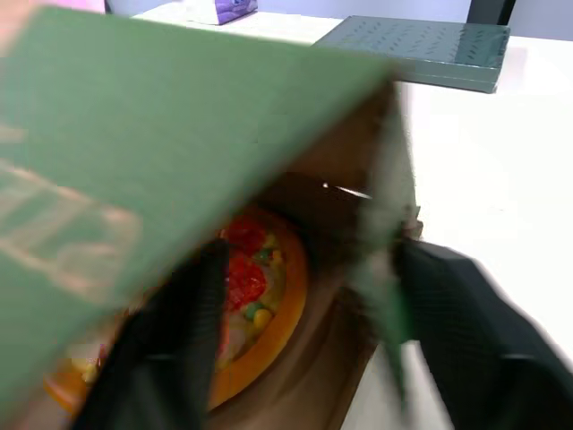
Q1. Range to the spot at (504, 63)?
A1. About 45.9 cm.

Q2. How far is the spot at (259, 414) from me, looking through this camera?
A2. About 17.0 cm.

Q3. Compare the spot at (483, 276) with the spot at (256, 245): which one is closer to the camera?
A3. The spot at (483, 276).

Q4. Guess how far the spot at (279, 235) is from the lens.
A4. About 22.4 cm.

